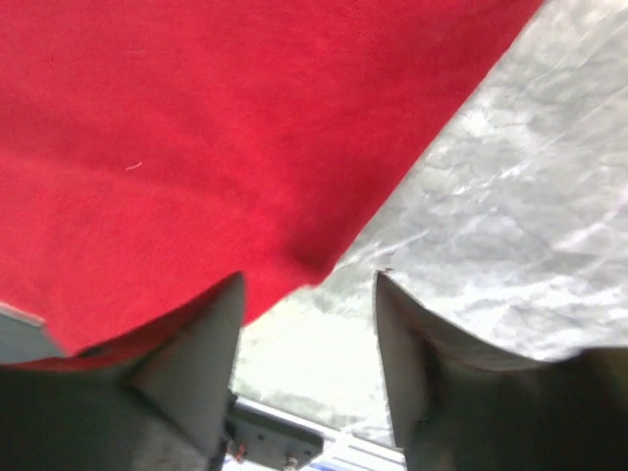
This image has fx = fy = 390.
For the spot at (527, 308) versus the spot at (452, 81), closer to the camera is the spot at (452, 81).
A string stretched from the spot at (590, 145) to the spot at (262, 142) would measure 4.7 inches.
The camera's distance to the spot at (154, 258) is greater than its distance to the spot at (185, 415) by 4.3 inches.
